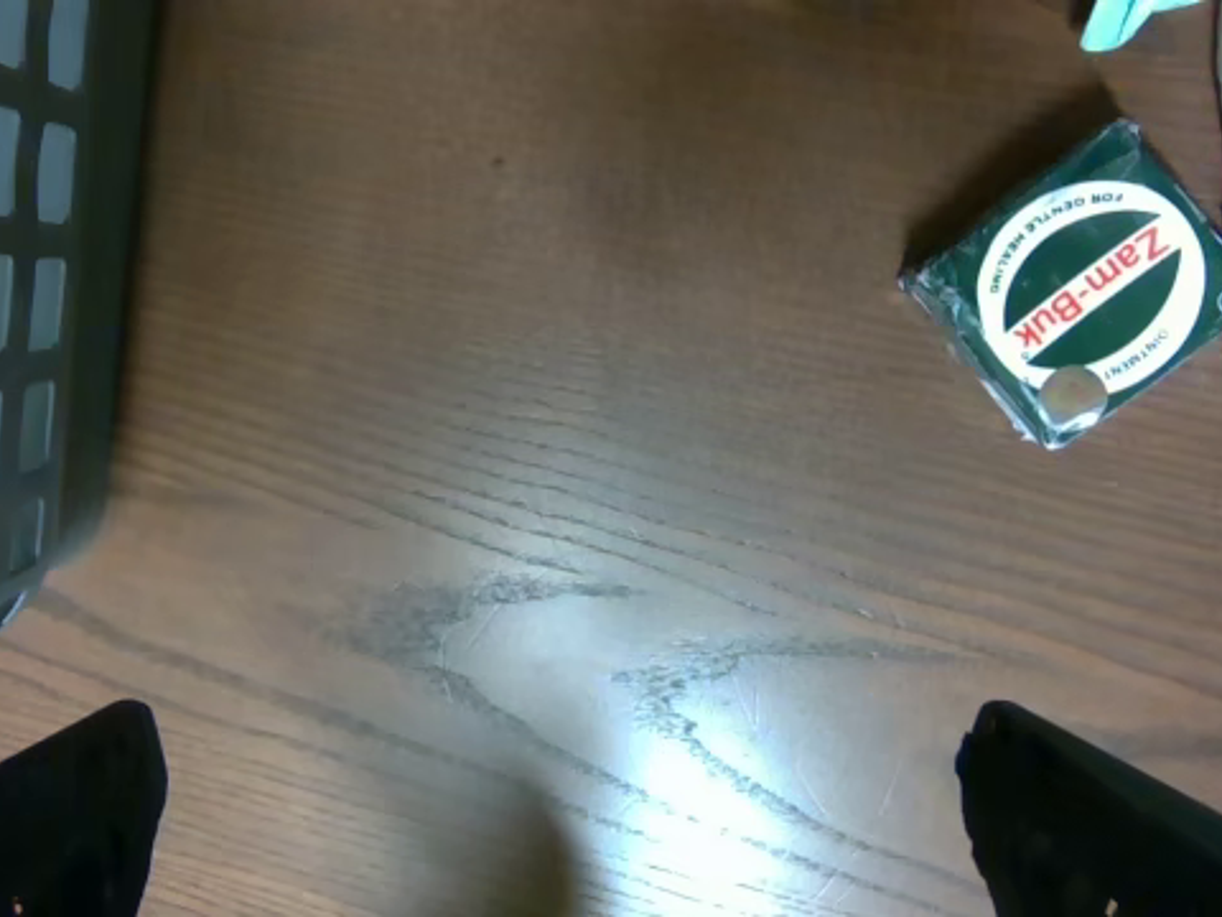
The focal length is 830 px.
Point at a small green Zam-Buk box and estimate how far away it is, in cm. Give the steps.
Pixel: (1093, 284)
Edges: (1014, 197), (1150, 382)
Span in the image = √((1150 − 1014)² + (382 − 197)²) = 230 px
True span ≈ 6.1 cm
Distance = focal length × true span / span in the image = 830 × 6.1 / 230 = 22.0 cm
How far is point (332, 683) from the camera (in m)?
0.302
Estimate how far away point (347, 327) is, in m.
0.278
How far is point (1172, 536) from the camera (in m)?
0.244
